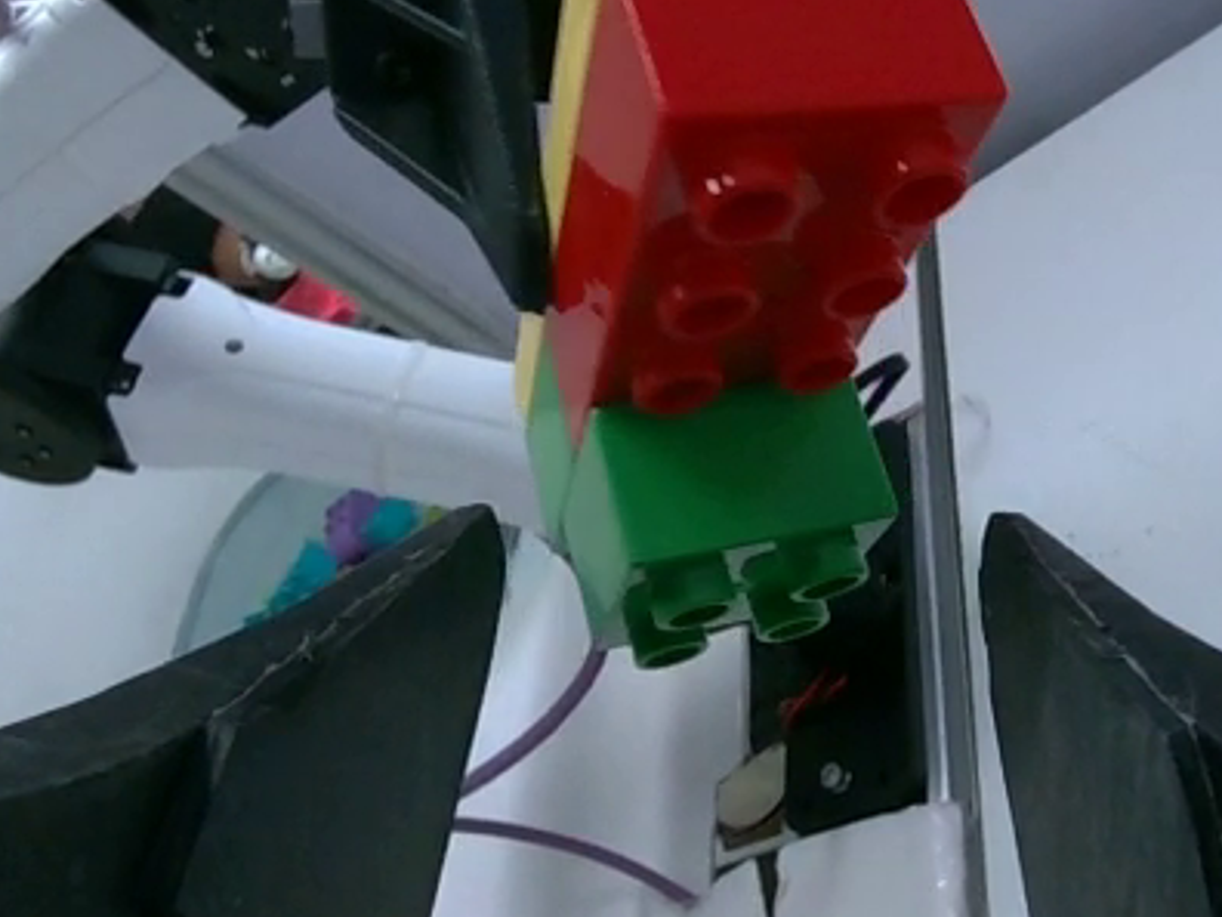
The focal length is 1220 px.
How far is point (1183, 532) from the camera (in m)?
0.464
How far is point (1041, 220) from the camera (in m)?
0.633
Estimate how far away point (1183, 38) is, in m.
0.664
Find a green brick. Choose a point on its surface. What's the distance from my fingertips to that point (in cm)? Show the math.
Where the fingertips would meet: pixel (736, 533), depth: about 14.9 cm
Green brick: pixel (739, 510), depth: about 13.1 cm
Forward = object depth - fingertip depth = 13.1 - 14.9 = -1.8 cm
Right of the fingertips: about 0.1 cm
Down from the fingertips: about -0.5 cm
Total distance = sqrt(forward^2 + right^2 + down^2) = sqrt((-1.8)^2 + 0.1^2 + (-0.5)^2) = 1.9 cm
